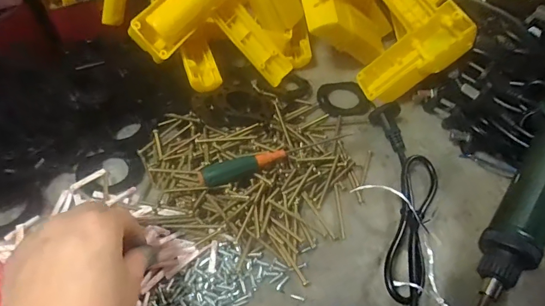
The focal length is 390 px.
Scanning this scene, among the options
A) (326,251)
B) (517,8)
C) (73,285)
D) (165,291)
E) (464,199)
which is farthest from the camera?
(517,8)

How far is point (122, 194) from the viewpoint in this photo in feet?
1.15

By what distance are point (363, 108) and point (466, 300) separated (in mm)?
213

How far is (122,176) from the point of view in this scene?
366 mm

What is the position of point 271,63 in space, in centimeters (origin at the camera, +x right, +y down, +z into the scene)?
(-0.2, -9.8, 44.0)

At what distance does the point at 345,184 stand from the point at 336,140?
0.175ft

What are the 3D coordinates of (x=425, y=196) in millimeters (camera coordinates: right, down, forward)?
(140, 40, 354)

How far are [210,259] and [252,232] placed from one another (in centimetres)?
4.2

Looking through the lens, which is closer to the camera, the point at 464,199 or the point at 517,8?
the point at 464,199

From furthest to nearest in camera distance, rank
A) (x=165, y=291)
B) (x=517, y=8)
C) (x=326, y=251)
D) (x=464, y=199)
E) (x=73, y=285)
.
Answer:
(x=517, y=8) → (x=464, y=199) → (x=326, y=251) → (x=165, y=291) → (x=73, y=285)

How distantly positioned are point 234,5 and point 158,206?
22.0cm

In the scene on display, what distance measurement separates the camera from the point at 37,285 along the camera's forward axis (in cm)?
20.4

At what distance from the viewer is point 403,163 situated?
37.4cm

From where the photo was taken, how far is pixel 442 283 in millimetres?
304

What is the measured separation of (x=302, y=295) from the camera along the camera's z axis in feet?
0.97

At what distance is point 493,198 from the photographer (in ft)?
1.20

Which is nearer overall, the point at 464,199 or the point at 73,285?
the point at 73,285

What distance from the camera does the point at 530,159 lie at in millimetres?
332

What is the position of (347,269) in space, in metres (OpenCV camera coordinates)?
(0.062, 0.096, 0.313)

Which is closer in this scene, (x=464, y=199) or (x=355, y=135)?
(x=464, y=199)

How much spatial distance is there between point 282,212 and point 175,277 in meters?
0.10

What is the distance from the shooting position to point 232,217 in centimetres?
31.9

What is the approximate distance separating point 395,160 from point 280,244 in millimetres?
146
